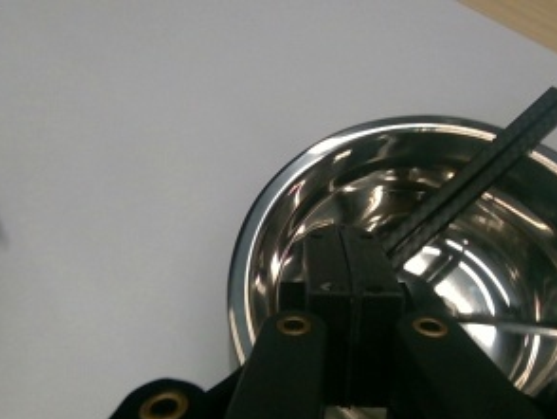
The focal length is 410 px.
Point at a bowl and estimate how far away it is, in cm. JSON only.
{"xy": [275, 218], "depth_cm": 15.3}
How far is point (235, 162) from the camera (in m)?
0.228
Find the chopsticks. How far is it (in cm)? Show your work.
Pixel: (474, 179)
Edge pixels: (487, 149), (507, 171)
Size in the image = sqrt((507 - 487)**2 + (171 - 149)**2) = 30 px
Physical size ~ 1.1 cm
Depth = focal length * physical size / size in the image = 410 * 1.1 / 30 = 15.0 cm
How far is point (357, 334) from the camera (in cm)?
7.6
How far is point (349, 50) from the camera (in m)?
0.266
